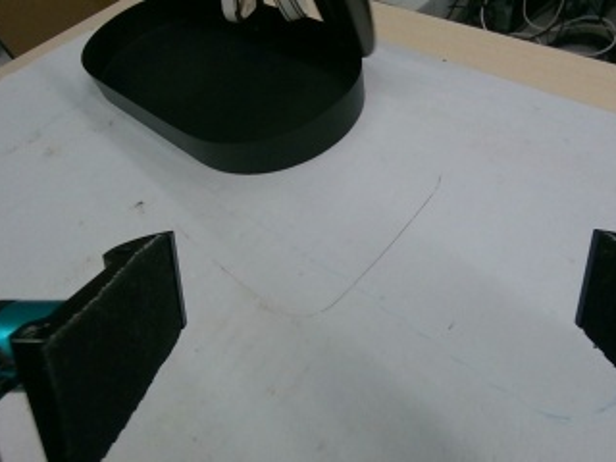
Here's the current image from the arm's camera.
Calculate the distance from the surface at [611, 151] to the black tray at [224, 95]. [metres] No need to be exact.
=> 0.29 m.
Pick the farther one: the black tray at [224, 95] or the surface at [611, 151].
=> The black tray at [224, 95].
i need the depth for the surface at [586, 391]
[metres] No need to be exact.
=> 0.17 m.
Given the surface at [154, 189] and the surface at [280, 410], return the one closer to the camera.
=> The surface at [280, 410].
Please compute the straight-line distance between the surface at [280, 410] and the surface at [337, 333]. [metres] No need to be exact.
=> 0.05 m.
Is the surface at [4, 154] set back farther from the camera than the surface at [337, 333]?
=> Yep.
